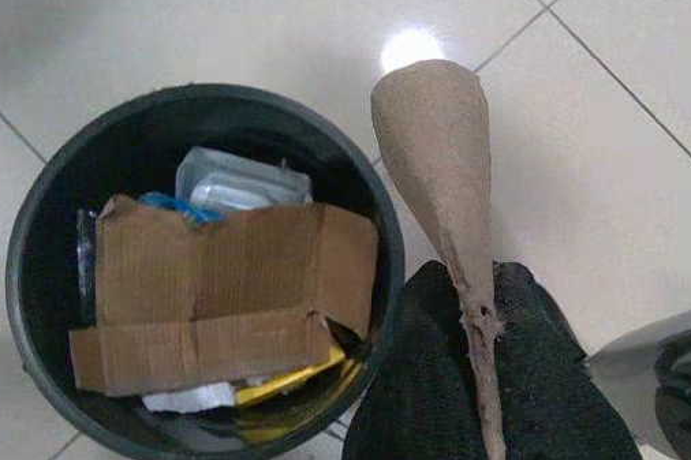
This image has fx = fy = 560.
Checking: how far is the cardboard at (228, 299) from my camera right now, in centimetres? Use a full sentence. Measured from the camera, the cardboard at (228, 299) is 39.0 cm away.
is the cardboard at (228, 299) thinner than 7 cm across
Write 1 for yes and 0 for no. 0
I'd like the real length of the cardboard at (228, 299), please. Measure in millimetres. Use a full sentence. The maximum extent of the cardboard at (228, 299) is roughly 187 mm.
